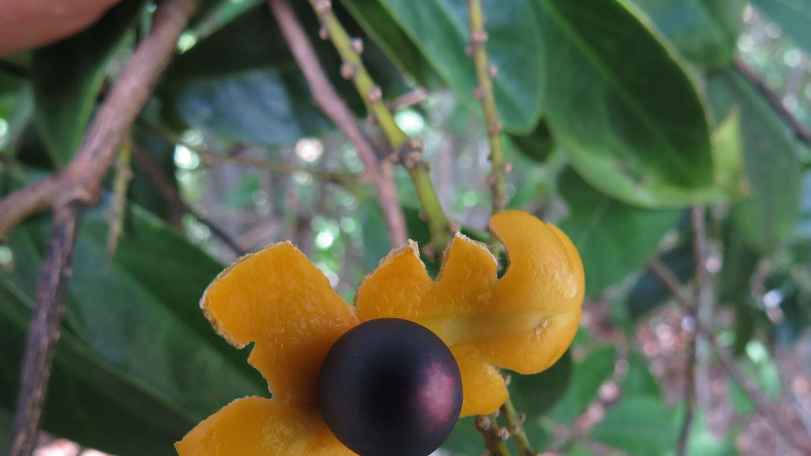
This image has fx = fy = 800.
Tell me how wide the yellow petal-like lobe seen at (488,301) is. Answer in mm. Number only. 23
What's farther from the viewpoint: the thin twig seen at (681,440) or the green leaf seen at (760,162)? green leaf
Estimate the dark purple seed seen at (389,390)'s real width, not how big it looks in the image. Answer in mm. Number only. 16
